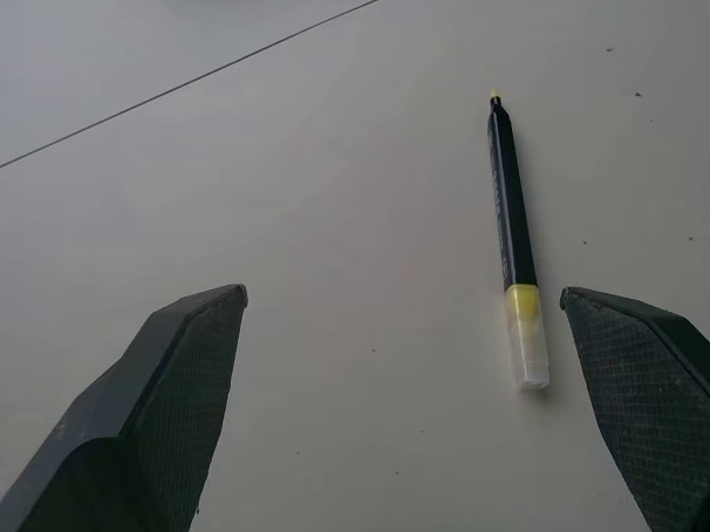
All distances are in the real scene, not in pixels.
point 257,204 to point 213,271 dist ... 4cm
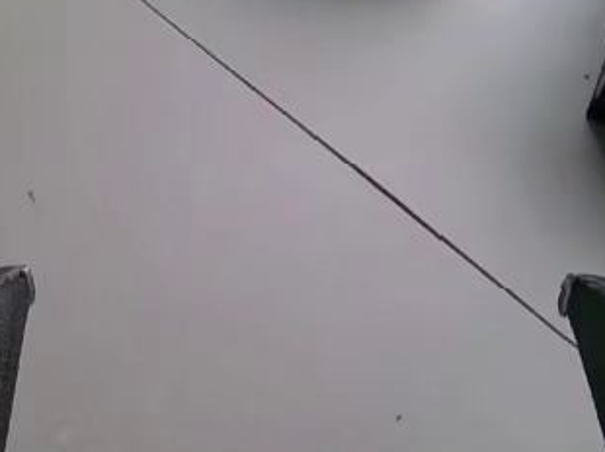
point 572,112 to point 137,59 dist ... 20cm
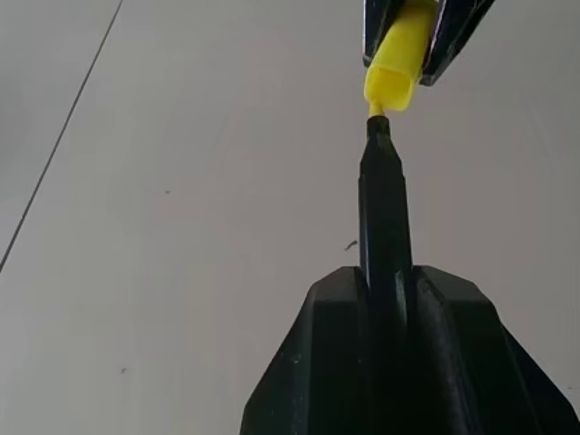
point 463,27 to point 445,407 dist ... 9cm
